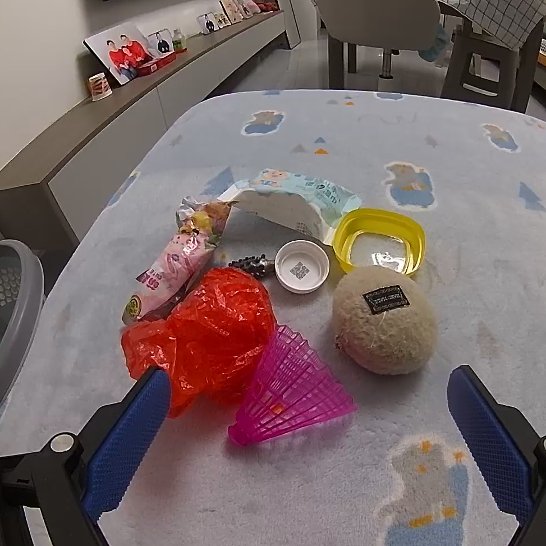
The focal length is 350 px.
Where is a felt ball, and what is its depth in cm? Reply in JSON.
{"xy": [384, 319], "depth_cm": 19.1}
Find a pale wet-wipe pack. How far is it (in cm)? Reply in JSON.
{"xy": [308, 204], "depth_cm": 27.1}
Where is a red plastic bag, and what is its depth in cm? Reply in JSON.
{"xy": [212, 341], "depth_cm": 17.8}
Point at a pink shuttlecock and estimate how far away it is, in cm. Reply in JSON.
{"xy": [293, 391], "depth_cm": 17.4}
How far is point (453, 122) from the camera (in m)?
0.453
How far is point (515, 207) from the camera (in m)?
0.319
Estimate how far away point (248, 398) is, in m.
0.177
